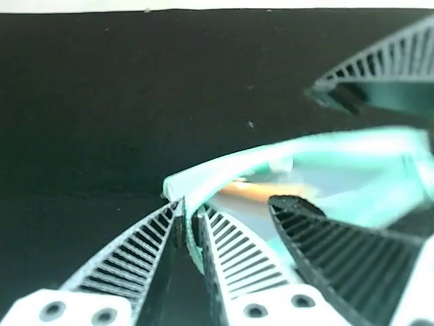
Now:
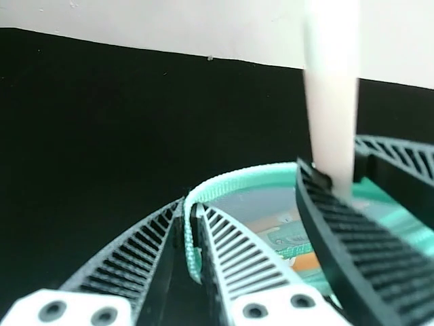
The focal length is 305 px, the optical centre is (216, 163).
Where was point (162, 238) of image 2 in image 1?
on the gripper
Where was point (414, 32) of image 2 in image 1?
out of view
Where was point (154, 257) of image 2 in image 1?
on the gripper
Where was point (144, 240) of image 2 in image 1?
on the gripper
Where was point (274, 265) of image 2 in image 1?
on the gripper
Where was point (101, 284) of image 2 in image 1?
on the gripper
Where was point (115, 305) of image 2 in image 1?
on the gripper
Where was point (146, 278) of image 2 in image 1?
on the gripper
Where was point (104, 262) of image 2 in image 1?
on the gripper
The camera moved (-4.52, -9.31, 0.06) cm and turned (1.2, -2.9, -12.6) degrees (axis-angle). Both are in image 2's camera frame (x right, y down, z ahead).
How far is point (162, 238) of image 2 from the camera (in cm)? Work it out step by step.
Match in image 1: it moves with the camera, so can't triangulate
Depth ≈ 11.6 cm
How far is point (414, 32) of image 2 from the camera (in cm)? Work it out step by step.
Match in image 1: out of view, so can't triangulate
Depth ≈ 36.4 cm
